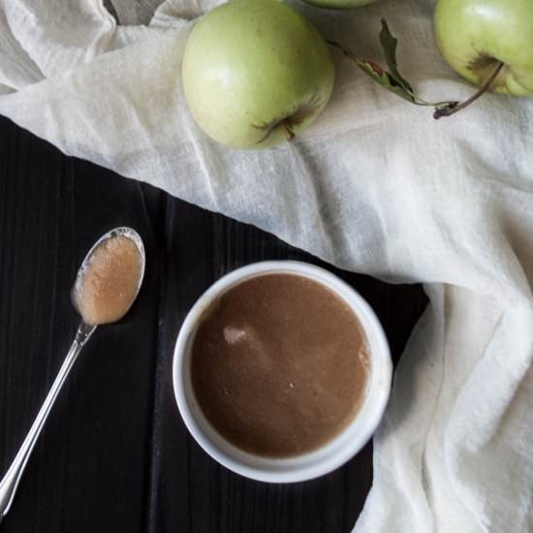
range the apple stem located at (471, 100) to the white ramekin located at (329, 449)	0.160 metres
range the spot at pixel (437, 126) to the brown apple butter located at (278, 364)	0.125 metres
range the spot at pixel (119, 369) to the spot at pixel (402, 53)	0.190 metres
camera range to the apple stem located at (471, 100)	0.434 metres
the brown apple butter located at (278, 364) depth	0.462 metres
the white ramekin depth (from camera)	0.459 metres
